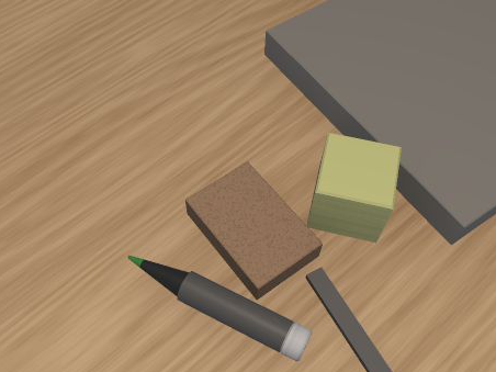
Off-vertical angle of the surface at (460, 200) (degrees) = 90
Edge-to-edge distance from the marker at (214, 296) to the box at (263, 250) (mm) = 5
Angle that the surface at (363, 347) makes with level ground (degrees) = 1
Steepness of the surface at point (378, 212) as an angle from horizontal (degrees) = 90
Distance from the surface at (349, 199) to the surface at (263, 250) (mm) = 55
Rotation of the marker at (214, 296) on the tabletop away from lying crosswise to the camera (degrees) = 27
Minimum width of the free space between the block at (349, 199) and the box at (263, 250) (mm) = 7
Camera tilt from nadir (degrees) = 32
